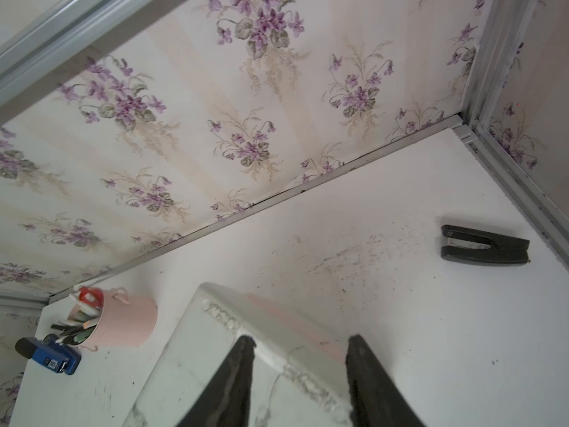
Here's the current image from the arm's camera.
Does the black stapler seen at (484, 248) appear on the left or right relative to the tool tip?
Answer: right
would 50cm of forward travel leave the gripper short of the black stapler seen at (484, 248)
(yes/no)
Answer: No
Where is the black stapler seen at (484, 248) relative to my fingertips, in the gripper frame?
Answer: Right 27.9cm / down 11.7cm / forward 23.8cm
